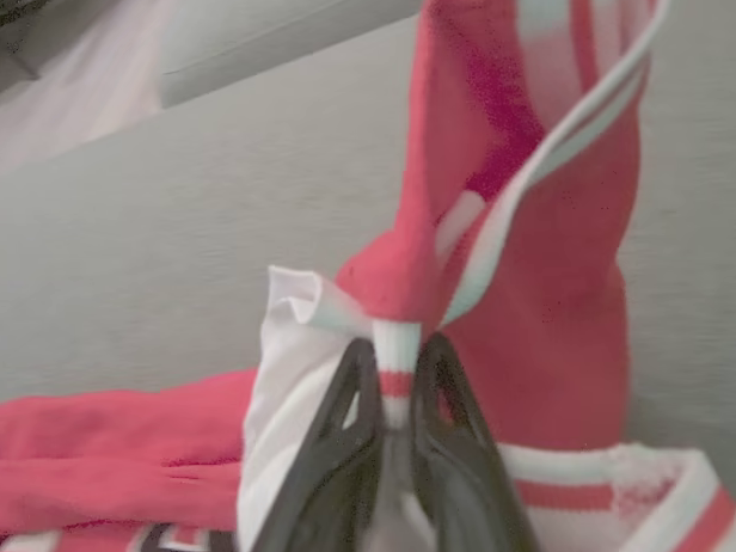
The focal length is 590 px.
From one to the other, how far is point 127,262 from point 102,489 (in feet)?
0.526

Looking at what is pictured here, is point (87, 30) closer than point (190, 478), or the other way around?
point (190, 478)

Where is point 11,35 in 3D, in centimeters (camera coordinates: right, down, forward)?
(-152.7, -103.1, 258.7)

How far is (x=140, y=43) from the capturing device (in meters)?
1.790

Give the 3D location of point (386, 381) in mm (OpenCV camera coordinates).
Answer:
(3, 17, 91)

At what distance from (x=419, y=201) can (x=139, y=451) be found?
200 mm

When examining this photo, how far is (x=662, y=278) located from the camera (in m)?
0.199

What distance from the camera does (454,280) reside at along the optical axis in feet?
0.324

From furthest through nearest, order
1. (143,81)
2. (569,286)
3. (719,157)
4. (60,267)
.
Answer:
(143,81), (60,267), (719,157), (569,286)

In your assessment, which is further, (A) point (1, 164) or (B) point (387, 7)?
(A) point (1, 164)

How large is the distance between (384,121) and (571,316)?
0.218m

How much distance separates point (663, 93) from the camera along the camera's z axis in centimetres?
24.7

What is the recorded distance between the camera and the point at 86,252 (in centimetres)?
39.1

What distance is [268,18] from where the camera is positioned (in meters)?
0.591

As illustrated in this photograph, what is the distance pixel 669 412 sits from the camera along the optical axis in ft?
0.577

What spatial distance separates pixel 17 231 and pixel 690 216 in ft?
1.547

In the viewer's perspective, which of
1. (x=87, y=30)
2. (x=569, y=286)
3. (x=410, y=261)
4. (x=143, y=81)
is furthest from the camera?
(x=87, y=30)

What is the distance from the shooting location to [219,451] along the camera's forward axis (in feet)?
0.743

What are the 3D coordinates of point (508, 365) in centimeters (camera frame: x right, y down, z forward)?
(2.9, 1.8, 11.9)

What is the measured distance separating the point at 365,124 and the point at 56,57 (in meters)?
2.159

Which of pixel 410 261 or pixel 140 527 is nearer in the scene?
pixel 410 261

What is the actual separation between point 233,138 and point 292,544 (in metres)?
0.360

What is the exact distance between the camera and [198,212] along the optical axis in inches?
13.99
